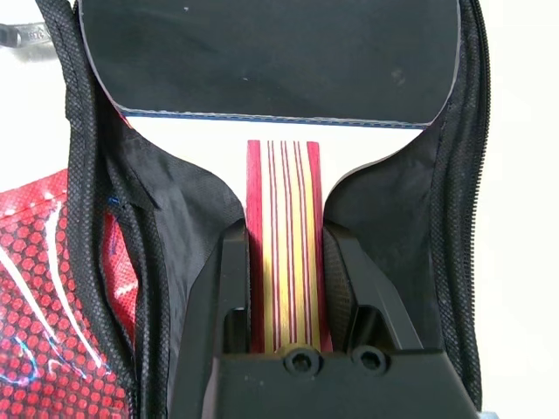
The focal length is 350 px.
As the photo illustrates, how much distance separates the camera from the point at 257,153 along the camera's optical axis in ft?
0.427

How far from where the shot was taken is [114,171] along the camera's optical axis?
141 mm

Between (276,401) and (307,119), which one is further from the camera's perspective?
(307,119)

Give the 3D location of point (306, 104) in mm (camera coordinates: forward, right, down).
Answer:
(138, 13, -42)

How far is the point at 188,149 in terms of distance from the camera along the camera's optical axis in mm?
133

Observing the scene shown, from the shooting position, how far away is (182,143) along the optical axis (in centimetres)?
13.3

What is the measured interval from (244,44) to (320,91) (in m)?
0.037

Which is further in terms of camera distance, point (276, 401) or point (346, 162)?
point (346, 162)

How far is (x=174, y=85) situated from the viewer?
0.135 m

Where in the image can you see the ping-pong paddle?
(281,253)

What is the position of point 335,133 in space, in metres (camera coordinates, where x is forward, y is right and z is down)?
(0.138, 0.024, -0.031)

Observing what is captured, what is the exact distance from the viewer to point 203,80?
0.137 m

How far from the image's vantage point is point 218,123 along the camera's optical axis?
0.135 m

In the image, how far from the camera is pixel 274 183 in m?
0.128

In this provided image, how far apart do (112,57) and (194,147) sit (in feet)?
0.156

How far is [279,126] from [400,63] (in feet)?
0.194

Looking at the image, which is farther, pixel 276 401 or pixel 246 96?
pixel 246 96

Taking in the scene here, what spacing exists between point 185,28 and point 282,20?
0.040 m
